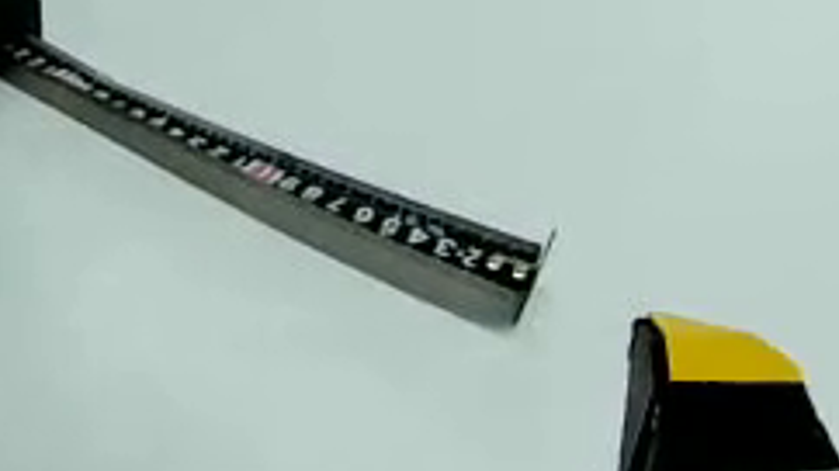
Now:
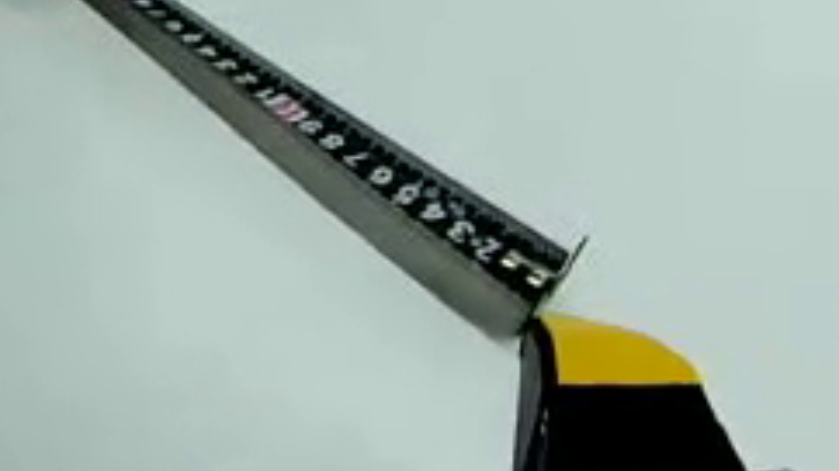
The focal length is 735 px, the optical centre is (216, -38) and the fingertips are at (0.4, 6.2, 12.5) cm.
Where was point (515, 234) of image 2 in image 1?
[492, 240]
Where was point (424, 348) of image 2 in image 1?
[426, 359]
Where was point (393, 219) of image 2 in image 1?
[385, 251]
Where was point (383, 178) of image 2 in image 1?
[366, 216]
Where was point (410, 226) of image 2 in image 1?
[402, 253]
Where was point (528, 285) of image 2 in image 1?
[514, 280]
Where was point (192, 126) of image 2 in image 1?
[172, 201]
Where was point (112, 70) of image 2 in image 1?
[80, 161]
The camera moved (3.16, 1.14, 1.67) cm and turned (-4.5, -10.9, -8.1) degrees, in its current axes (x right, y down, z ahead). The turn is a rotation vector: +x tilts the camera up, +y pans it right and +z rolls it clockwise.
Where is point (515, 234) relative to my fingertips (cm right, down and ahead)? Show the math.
Match in image 1: (492, 240)
Lens distortion: significant, but it mostly cancels in the depth
With the camera's turn undone = (492, 240) rotated by (4.5, 10.9, 8.1) degrees = (612, 245)
Parallax in x = 612 − 515 = 97 px
Pixels from centre = 612 − 216 = 396 px
Depth = (focal length × move right − pixels from centre × move ahead) / parallax = (735 × 3.16 − 396 × 1.67) / 97 = (2322.6 − 661.32) / 97 = 1661.28 / 97 = 17.1 cm
Right of the camera ≈ 7.8 cm
Down from the camera ≈ 7.1 cm
Offset = (right, down, depth) − fingertips = (7.8, 7.1, 17.1) − (0.4, 6.2, 12.5) = (7.4, 0.9, 4.6) cm
Between the fingers? no
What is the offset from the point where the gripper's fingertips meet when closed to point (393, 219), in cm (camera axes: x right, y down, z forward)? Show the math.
Match in image 1: (385, 251)
Lens distortion: significant, but it mostly cancels in the depth
With the camera's turn undone = (385, 251) rotated by (4.5, 10.9, 8.1) degrees = (492, 232)
Parallax in x = 492 − 393 = 99 px
Pixels from centre = 492 − 216 = 276 px
Depth = (focal length × move right − pixels from centre × move ahead) / parallax = (735 × 3.16 − 276 × 1.67) / 99 = (2322.6 − 460.92) / 99 = 1861.68 / 99 = 18.8 cm
Right of the camera ≈ 4.8 cm
Down from the camera ≈ 7.0 cm
Offset = (right, down, depth) − fingertips = (4.8, 7.0, 18.8) − (0.4, 6.2, 12.5) = (4.4, 0.8, 6.3) cm
Between the fingers? no
